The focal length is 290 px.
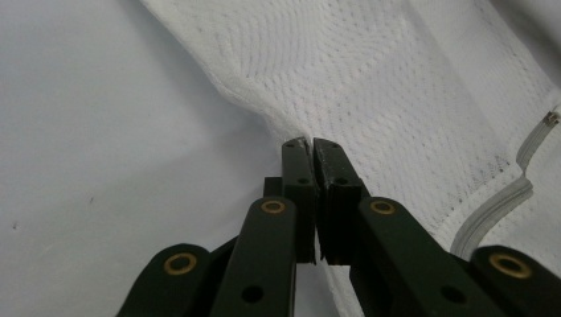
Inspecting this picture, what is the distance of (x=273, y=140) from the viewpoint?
11.9 cm

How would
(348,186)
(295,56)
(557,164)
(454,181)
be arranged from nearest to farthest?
1. (348,186)
2. (295,56)
3. (454,181)
4. (557,164)

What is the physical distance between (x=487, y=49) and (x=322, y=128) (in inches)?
7.64

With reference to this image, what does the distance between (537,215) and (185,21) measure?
24.1 cm

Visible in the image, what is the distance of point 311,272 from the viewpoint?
0.105m

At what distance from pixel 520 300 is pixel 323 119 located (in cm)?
10.0

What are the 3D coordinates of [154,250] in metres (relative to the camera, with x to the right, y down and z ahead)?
(-0.045, 0.033, 0.101)

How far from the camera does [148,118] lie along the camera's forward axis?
0.115 metres

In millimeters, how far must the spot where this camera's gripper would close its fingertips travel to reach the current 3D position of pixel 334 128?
36

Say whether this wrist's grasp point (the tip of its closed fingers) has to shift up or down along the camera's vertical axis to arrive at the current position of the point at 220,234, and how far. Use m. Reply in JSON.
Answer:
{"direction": "down", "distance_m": 0.027}

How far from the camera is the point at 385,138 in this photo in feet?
0.519

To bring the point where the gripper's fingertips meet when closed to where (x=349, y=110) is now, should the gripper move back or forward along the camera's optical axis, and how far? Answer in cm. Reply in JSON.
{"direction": "forward", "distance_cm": 3.8}

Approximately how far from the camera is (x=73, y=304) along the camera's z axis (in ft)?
0.292

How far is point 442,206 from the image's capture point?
0.164 m

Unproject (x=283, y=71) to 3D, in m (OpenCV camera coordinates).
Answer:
(0.002, -0.042, 0.139)

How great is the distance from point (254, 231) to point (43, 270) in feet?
0.246

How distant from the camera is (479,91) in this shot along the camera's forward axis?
0.693 ft

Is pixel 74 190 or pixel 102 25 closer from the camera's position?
pixel 74 190

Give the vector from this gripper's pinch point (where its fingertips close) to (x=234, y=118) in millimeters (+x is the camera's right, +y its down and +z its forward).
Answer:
(-30, -20, 13)

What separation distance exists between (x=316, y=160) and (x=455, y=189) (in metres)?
0.121

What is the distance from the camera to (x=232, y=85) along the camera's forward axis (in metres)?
0.115

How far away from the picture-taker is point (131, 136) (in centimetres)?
11.0

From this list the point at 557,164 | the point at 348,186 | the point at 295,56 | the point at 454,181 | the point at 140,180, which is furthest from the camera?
the point at 557,164

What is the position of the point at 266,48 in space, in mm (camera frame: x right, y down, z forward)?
(-7, -52, 135)

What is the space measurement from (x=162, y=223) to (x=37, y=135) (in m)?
0.053

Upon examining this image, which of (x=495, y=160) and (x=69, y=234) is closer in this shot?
(x=69, y=234)

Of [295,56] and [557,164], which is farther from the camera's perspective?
[557,164]
